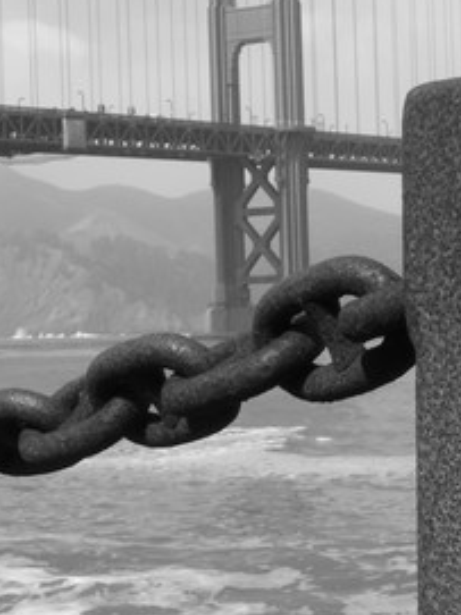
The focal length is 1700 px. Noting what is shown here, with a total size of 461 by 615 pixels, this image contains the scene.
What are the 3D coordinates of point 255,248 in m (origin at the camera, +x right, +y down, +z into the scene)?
(0.62, -1.45, 41.82)

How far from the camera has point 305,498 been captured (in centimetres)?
1237

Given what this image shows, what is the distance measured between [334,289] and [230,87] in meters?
40.8

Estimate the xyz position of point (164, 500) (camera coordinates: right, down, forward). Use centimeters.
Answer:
(-48, 141, 1244)

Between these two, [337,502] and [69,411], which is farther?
[337,502]

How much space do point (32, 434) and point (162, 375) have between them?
0.58 feet

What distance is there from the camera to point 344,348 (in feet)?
3.54

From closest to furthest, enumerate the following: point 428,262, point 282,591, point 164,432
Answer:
point 428,262, point 164,432, point 282,591

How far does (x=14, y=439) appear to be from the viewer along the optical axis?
139cm

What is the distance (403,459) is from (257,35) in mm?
28082

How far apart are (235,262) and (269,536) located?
3267cm

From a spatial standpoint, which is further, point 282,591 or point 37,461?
point 282,591

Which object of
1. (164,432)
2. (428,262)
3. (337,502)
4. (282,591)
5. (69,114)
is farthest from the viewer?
(69,114)

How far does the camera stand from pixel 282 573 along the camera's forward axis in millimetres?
8717

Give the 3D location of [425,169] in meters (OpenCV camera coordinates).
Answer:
(0.11, -0.08, 0.97)

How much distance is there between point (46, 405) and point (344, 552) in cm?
820

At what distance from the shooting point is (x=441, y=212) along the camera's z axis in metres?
0.95

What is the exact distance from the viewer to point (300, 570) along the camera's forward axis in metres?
8.78

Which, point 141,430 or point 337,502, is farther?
point 337,502

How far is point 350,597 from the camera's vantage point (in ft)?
25.7

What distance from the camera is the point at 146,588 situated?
27.1 ft

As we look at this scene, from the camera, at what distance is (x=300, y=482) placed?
44.7ft

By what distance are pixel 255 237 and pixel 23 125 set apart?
7.33m
